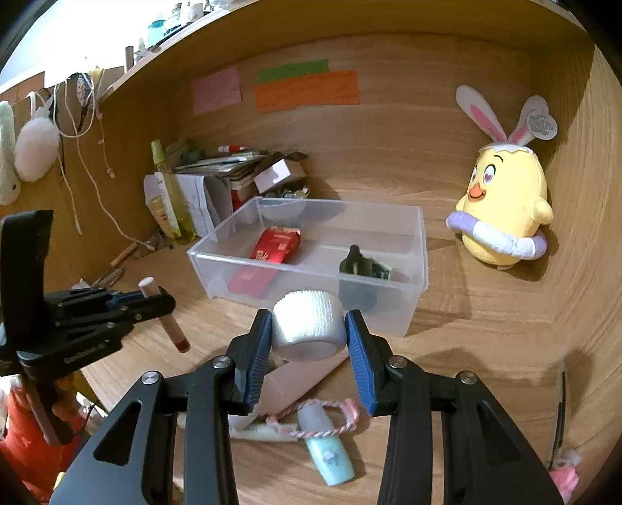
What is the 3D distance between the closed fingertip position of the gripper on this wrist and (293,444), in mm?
115

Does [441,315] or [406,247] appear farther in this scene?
[406,247]

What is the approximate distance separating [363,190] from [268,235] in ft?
0.672

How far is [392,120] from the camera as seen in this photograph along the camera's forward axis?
33.9 centimetres

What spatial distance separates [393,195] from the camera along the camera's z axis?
417 millimetres

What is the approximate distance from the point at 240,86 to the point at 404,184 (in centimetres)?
38.3

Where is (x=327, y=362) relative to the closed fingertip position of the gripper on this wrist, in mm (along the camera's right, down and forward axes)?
(18, 57, 72)

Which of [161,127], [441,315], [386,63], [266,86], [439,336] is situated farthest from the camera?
[161,127]

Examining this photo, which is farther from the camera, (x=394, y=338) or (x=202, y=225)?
(x=202, y=225)

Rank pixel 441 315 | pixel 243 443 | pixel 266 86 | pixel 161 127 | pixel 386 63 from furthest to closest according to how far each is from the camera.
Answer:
pixel 161 127, pixel 266 86, pixel 386 63, pixel 441 315, pixel 243 443

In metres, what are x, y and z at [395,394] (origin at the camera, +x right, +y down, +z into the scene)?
(0.027, 0.042, 0.061)

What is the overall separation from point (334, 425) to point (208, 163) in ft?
1.488

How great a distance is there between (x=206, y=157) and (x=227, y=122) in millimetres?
114

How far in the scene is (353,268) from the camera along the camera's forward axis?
0.272m

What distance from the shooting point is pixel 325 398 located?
183mm

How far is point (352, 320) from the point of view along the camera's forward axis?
0.105 metres

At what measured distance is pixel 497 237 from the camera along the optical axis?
214 mm

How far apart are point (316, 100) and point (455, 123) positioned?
247mm

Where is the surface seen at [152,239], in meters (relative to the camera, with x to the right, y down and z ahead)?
(-0.367, -0.045, 0.485)

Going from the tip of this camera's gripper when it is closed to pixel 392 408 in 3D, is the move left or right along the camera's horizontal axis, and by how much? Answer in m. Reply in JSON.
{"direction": "right", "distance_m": 0.025}

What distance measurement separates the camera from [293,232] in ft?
1.174

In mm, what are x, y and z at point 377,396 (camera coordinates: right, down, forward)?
(21, 41, 61)

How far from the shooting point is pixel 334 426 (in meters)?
0.152

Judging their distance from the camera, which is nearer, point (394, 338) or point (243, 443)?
point (243, 443)

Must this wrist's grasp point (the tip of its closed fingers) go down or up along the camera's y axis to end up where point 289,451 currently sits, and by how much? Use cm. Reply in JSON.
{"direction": "down", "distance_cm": 11.7}

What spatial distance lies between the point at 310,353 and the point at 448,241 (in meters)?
0.339

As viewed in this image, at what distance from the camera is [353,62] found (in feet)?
0.982
